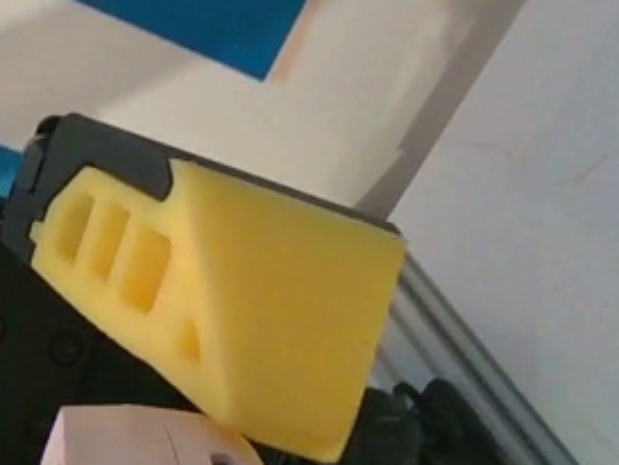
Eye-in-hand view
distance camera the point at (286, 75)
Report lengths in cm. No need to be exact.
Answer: Approx. 71 centimeters
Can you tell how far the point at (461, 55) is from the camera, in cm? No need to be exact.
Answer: Approx. 75 centimeters
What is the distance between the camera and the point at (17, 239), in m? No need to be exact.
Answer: Approx. 0.16 meters
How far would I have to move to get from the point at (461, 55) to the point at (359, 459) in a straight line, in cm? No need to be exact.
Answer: Approx. 40 centimeters
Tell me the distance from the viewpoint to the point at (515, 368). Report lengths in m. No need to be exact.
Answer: Approx. 0.57 meters
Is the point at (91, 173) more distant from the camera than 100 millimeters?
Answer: Yes
